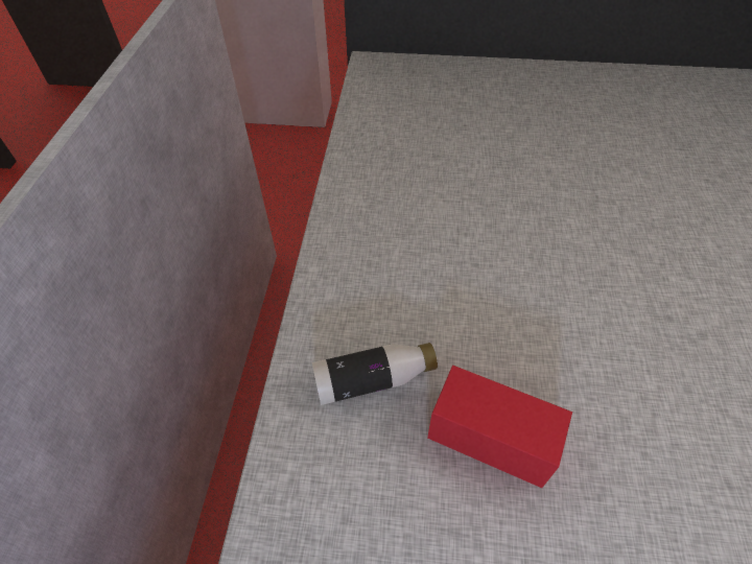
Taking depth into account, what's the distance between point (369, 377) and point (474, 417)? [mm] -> 115 millimeters
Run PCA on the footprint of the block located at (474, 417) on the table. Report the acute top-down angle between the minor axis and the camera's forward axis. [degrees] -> 25 degrees
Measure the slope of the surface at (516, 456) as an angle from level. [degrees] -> 90 degrees
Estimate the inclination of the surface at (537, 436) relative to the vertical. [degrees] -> 90 degrees
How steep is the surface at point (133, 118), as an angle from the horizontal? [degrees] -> 90 degrees
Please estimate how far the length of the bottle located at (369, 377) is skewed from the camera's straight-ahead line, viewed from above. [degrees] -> 76 degrees
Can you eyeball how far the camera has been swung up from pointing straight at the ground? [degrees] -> 38 degrees
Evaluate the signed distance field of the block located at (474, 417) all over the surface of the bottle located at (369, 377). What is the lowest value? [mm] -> 21 millimeters
